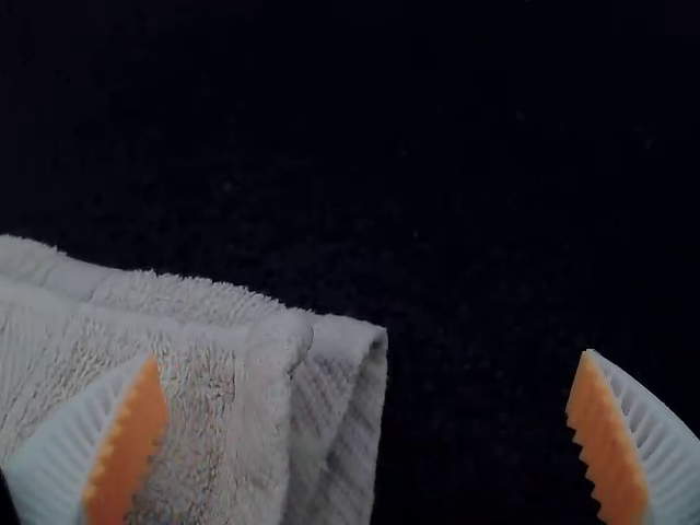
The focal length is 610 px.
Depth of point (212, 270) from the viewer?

about 171 mm

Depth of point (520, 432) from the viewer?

about 148 mm

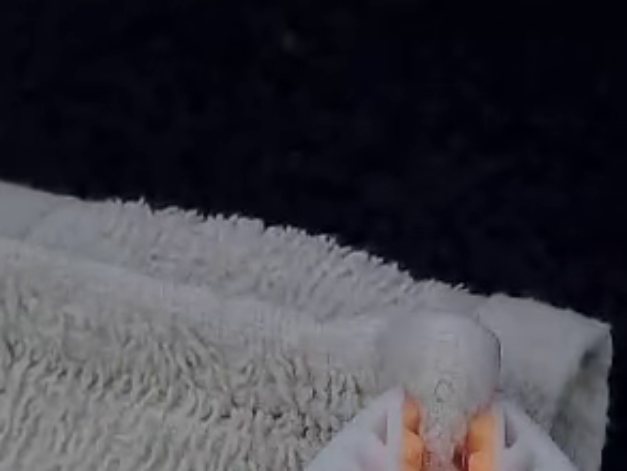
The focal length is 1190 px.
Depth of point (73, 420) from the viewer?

about 140 mm

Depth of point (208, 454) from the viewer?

about 137 mm

